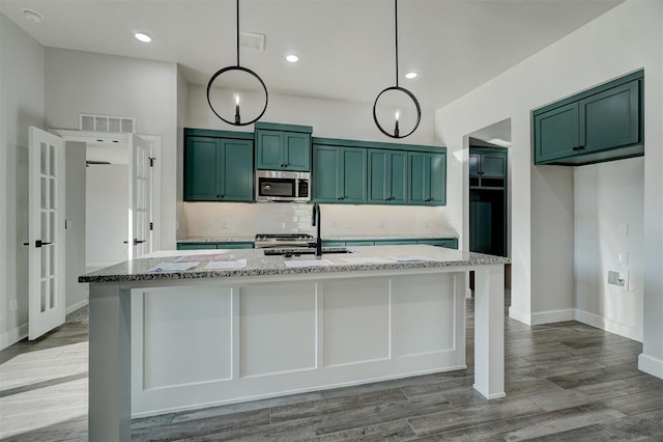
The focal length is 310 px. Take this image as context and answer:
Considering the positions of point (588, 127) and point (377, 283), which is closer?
point (377, 283)

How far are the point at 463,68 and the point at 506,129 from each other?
115 cm

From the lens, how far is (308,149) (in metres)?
4.46

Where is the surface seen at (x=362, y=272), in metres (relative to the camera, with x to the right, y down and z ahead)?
(0.19, 0.31, 1.91)

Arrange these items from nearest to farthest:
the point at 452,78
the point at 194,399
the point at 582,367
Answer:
1. the point at 194,399
2. the point at 582,367
3. the point at 452,78

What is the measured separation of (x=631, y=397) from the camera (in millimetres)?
2123

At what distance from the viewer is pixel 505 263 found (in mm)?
2105

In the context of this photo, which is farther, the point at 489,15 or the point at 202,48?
the point at 202,48

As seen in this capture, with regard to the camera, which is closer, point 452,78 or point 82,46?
point 82,46

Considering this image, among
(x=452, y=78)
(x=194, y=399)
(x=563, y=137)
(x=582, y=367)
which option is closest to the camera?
(x=194, y=399)

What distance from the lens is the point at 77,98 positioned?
354cm

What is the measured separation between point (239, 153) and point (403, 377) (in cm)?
340

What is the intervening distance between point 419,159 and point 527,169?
177cm

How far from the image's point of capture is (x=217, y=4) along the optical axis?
2736 mm

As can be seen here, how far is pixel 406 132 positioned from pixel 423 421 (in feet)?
14.9

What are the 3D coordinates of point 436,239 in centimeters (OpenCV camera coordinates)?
(163, 28, 485)

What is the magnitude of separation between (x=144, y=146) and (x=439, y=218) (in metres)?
4.50

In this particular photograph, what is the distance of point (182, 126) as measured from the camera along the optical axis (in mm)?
4133

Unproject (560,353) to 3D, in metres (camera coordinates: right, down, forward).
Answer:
(2.07, 1.19, 2.82)

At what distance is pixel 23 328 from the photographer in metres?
3.18

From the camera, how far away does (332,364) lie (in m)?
2.24

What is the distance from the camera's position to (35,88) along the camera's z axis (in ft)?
11.0

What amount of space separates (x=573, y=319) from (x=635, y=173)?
174 cm
